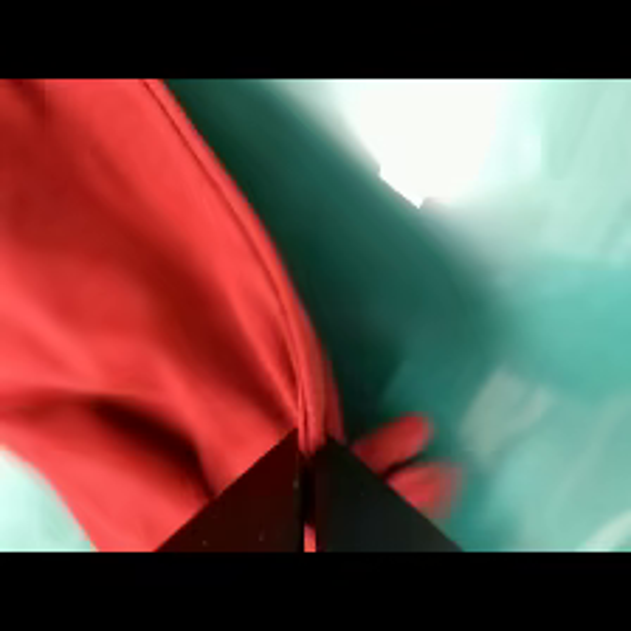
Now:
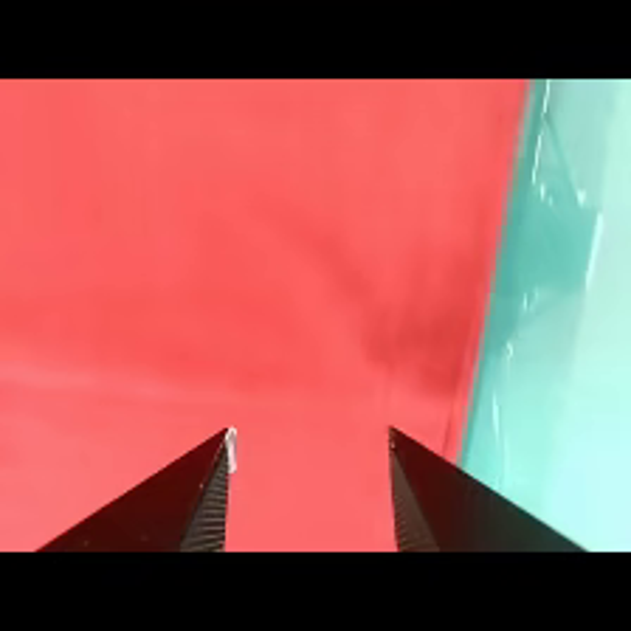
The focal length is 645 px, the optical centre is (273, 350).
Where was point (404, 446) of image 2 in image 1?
on the gripper
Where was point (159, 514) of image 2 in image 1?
on the gripper
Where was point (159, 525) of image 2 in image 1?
on the gripper
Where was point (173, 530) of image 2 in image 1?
on the gripper
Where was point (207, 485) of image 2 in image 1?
on the gripper
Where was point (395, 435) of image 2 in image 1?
on the gripper
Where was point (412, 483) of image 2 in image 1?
on the gripper
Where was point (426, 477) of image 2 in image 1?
on the gripper
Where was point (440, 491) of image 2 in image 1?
on the gripper
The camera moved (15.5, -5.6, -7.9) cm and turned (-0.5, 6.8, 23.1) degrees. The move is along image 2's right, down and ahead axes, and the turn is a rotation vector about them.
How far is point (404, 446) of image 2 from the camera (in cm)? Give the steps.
Match in image 1: it moves with the camera, so can't triangulate
Depth ~ 15.2 cm
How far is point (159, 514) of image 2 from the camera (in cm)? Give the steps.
Match in image 1: it moves with the camera, so can't triangulate
Depth ~ 11.7 cm
